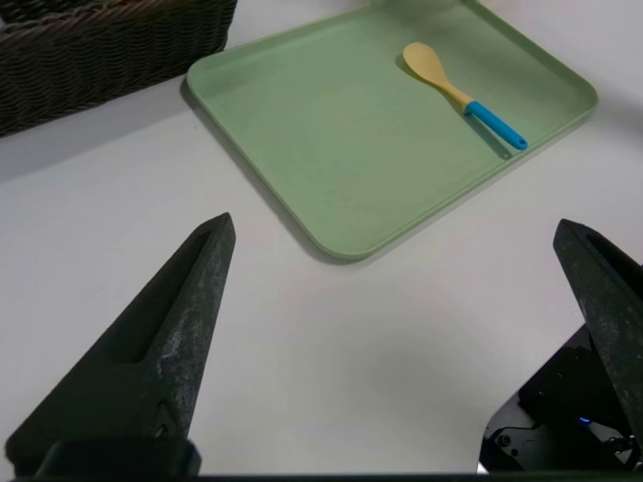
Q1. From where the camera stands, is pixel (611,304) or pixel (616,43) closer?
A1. pixel (611,304)

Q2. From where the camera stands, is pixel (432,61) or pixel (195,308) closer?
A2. pixel (195,308)

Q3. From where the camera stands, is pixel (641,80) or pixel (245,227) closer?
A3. pixel (245,227)

